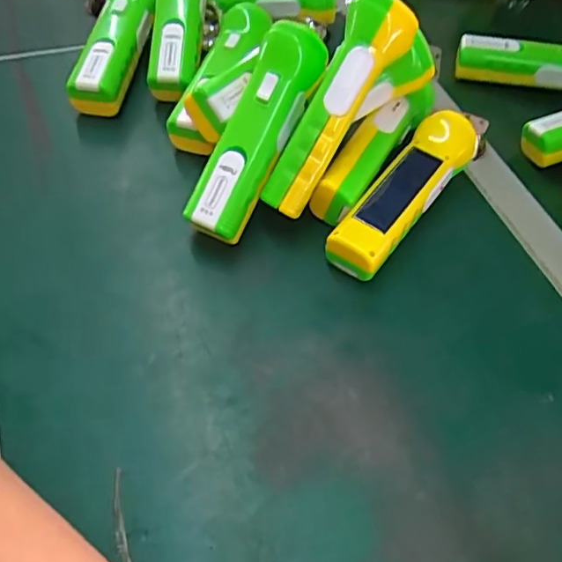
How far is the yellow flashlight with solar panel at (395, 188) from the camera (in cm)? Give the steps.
Edge pixels: (467, 117), (339, 269)
Actual span: about 15.8 cm
Span in pixels = sqrt((467 - 339)^2 + (269 - 117)^2) = 199 px
Focal length: about 540 px
Distance = focal length * actual span / span in pixels = 540 * 15.8 / 199 = 42.9 cm
